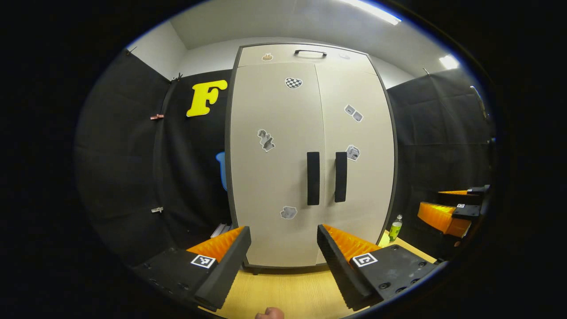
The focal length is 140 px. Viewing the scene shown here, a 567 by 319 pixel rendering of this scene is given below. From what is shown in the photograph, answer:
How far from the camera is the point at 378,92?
359 millimetres

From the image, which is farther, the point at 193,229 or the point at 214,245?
the point at 193,229

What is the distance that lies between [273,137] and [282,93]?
15.1 centimetres

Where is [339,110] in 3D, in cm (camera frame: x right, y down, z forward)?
(16.4, -16.7, 36.6)

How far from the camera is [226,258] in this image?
0.072 metres

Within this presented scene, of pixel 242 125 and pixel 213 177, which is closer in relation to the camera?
pixel 242 125

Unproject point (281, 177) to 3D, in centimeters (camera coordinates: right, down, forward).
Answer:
(-0.6, 4.8, 37.2)

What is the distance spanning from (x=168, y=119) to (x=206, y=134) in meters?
0.365

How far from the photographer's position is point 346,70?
36.3cm

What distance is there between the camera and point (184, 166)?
78.1 centimetres

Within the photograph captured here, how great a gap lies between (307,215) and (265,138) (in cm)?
27.2

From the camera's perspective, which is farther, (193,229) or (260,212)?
(193,229)

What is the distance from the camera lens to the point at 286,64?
14.35 inches

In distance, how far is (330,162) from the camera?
371 mm

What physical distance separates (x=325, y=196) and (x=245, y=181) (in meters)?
0.227

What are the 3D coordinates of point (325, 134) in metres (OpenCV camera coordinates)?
(0.114, -0.083, 0.369)

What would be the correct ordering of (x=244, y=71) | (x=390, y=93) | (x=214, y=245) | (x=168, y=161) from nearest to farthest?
1. (x=214, y=245)
2. (x=244, y=71)
3. (x=168, y=161)
4. (x=390, y=93)

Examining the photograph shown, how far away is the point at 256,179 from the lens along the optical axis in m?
0.372

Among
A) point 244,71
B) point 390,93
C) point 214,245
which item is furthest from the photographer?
point 390,93

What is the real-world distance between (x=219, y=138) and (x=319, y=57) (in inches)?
30.26

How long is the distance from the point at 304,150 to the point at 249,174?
0.540 feet

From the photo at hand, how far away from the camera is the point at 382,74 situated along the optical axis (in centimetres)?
88.0

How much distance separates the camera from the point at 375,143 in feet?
1.202
